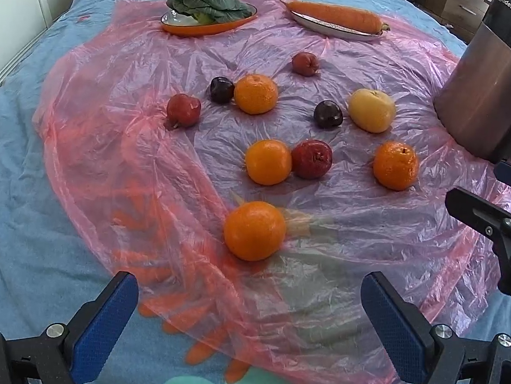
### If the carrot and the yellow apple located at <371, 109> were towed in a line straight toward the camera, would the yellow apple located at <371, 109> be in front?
yes

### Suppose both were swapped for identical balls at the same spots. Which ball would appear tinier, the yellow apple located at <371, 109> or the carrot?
the carrot

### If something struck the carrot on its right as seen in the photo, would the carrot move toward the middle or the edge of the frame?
the middle

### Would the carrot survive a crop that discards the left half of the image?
yes

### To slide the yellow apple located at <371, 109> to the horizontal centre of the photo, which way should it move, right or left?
left

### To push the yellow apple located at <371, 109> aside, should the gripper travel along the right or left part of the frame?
right

